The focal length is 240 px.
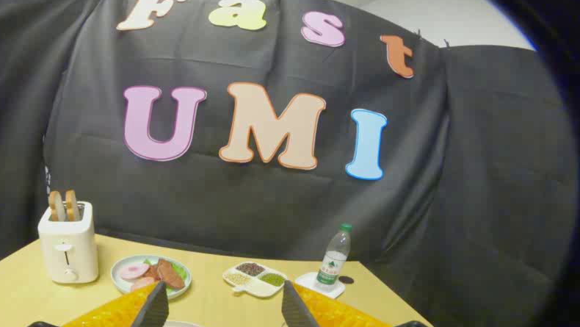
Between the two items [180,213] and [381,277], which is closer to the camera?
[180,213]

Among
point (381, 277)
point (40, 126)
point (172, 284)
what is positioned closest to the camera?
point (172, 284)

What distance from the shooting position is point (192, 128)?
758mm

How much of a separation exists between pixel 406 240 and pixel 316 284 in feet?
1.922

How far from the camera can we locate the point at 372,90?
0.923 meters

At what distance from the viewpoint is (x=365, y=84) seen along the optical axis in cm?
91.4

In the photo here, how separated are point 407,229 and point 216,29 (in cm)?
120.4

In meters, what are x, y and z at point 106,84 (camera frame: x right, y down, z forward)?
(-0.645, -0.374, 0.661)

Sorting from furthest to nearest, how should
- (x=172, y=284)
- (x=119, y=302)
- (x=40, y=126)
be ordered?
(x=40, y=126)
(x=172, y=284)
(x=119, y=302)

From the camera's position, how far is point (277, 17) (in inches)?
32.22

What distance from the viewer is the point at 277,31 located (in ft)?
2.691

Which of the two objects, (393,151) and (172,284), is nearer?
(172,284)

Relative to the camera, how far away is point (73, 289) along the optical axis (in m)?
0.288

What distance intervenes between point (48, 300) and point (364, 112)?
117.6 centimetres

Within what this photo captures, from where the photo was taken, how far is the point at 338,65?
2.899 feet

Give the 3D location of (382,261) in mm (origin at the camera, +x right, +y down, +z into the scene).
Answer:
(437, 468, 942)

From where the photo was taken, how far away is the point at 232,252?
2.656 feet

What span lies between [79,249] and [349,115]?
3.159 feet

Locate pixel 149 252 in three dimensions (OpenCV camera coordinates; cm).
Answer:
(-42.1, 30.7, 59.4)

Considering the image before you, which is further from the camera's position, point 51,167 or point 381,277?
point 381,277

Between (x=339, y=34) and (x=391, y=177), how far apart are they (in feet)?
2.320

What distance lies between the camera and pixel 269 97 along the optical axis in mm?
824

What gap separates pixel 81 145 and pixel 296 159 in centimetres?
80.9
